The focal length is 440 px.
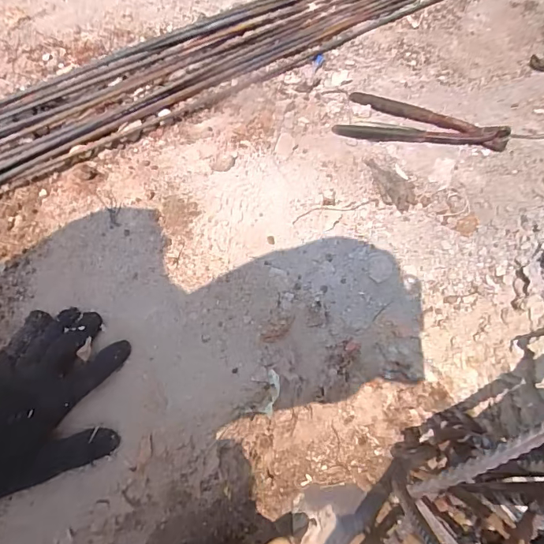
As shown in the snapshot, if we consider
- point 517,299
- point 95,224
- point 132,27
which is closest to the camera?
point 517,299

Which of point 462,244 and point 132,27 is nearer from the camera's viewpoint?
point 462,244

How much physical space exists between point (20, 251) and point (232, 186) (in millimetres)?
262

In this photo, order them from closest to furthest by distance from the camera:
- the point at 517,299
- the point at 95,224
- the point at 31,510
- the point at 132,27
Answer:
the point at 31,510
the point at 517,299
the point at 95,224
the point at 132,27

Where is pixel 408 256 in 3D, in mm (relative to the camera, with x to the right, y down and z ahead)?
(163, -18, 526)

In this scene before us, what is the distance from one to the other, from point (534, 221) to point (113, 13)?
78.1 cm

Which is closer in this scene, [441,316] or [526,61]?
[441,316]

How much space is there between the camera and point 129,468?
0.390 metres

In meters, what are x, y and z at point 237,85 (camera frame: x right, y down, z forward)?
(-0.052, -0.284, 0.675)

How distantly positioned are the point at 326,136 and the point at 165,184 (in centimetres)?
24.0

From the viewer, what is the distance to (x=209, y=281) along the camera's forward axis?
497mm

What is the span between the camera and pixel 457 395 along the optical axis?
0.481 meters

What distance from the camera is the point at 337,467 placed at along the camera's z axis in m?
0.583

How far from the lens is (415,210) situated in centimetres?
57.2

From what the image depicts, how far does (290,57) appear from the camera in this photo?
72.9cm

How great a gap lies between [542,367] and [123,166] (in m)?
0.524

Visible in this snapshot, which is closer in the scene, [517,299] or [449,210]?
[517,299]

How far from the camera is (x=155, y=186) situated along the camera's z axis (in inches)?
22.53

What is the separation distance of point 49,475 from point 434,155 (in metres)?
0.566

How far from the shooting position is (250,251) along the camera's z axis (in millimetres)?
522

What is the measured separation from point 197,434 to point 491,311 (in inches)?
13.21

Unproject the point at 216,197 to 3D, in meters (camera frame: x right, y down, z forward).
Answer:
(-0.072, -0.096, 0.571)

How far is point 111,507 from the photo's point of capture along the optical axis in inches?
15.20
